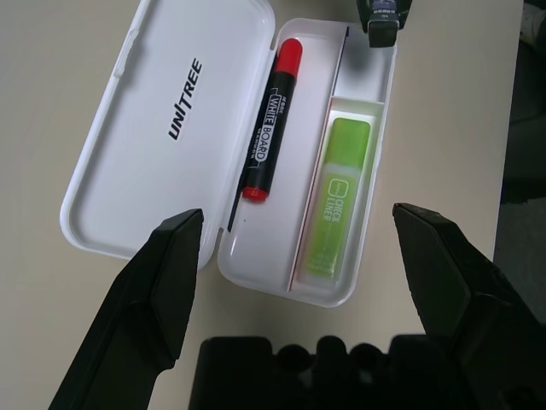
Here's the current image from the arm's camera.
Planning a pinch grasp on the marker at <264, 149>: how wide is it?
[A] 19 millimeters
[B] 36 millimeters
A
